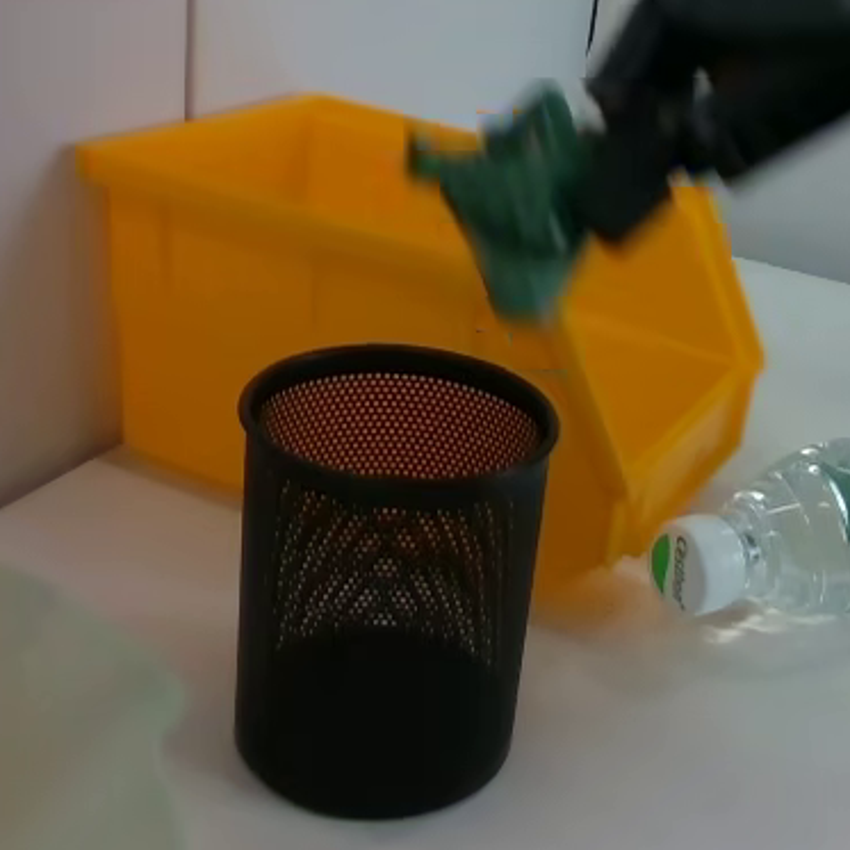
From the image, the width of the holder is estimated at 7.6cm.
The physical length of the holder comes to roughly 12.9cm.
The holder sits 34.3cm from the camera.
